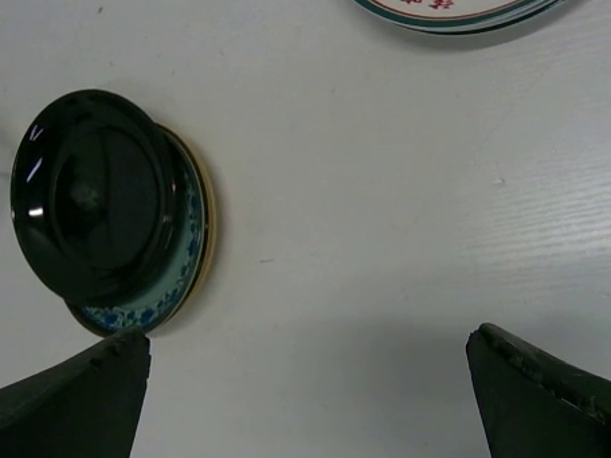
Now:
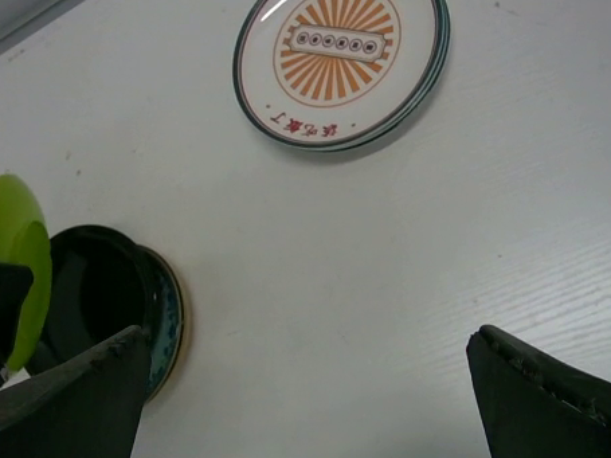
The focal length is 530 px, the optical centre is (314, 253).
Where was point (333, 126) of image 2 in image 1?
out of view
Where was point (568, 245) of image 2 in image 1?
out of view
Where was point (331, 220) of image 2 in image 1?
[419, 136]
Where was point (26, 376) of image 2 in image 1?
[26, 262]
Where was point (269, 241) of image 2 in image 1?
[329, 148]
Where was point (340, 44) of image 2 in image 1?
out of view
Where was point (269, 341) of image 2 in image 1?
[310, 281]
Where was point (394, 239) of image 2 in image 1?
[505, 181]
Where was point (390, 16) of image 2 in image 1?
out of view
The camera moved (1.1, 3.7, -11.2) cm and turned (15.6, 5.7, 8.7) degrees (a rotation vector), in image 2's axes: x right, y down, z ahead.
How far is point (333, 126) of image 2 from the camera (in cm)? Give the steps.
Same point in image 1: out of view, so can't triangulate
Depth by eye ≈ 41.6 cm
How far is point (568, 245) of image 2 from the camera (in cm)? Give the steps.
Same point in image 1: out of view, so can't triangulate
Depth by eye ≈ 35.4 cm
